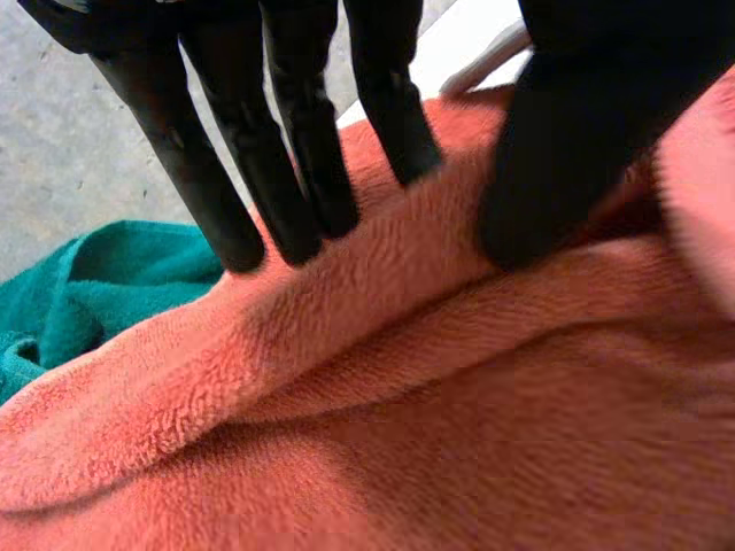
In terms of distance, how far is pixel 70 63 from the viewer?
477 millimetres

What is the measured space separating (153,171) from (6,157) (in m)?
0.139

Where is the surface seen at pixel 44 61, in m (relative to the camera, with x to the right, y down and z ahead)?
(-0.338, -0.228, 0.466)

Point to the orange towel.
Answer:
(379, 380)

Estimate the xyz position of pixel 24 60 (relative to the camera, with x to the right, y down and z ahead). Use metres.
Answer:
(-0.352, -0.225, 0.458)

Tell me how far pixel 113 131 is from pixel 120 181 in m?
0.056

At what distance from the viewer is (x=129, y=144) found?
0.518 metres

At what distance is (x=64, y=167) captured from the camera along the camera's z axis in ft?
1.610

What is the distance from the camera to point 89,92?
490mm

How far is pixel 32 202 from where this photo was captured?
48.2 cm

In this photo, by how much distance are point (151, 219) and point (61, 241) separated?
0.315 feet

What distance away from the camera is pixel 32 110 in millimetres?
469

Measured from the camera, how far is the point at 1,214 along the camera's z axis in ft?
1.546

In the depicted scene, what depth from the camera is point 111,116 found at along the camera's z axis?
504 millimetres
